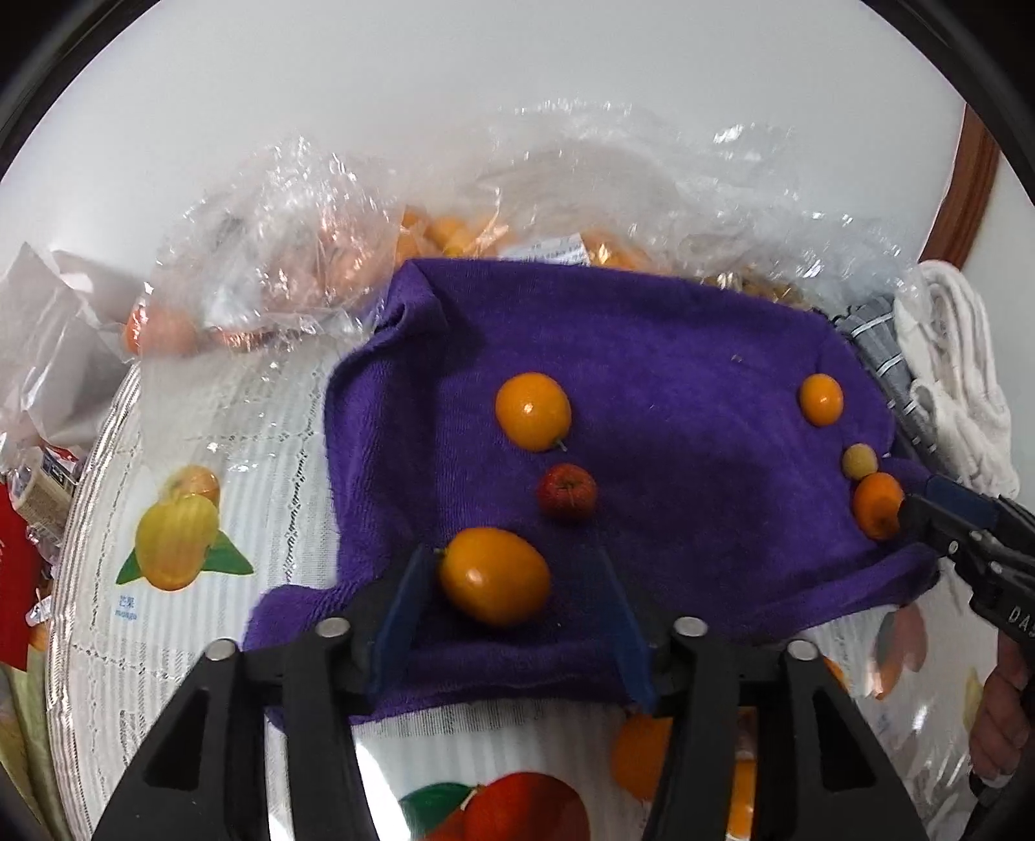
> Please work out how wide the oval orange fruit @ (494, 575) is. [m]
About 0.034 m across.
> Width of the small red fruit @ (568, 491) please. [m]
About 0.023 m, judging by the image.
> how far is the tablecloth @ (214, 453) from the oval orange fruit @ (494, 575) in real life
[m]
approx 0.159 m
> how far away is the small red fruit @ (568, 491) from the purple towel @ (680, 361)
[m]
Around 0.134 m, point to point.
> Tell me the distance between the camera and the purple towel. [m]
The purple towel sits about 0.225 m away.
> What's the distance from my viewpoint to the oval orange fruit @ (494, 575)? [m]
Estimated at 0.106 m.
